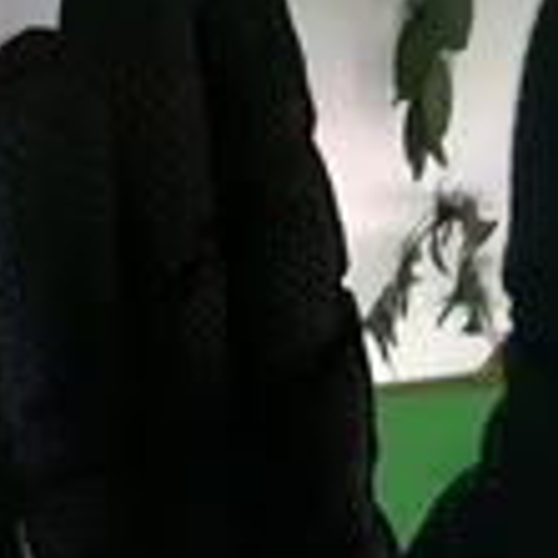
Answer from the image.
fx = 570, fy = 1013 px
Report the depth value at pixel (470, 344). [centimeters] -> 39.1cm from the camera.
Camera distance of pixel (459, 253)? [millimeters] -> Approximately 263mm.
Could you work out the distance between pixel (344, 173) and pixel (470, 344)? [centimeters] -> About 21.9cm.
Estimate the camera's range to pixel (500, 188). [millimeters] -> Approximately 220mm.
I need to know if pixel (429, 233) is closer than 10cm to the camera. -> Nope.
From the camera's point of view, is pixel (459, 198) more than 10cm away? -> Yep.
